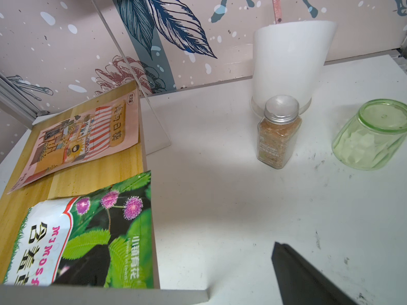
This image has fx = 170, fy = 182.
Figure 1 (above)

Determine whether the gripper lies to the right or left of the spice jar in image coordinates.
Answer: left
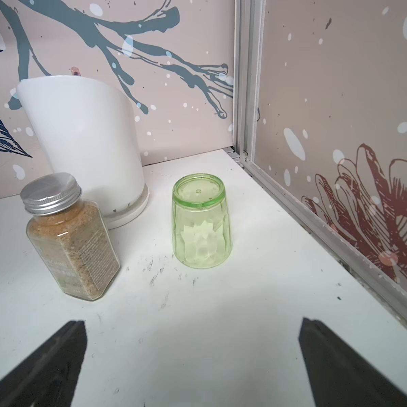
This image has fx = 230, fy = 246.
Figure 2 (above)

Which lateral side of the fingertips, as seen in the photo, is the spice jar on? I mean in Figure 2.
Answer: left
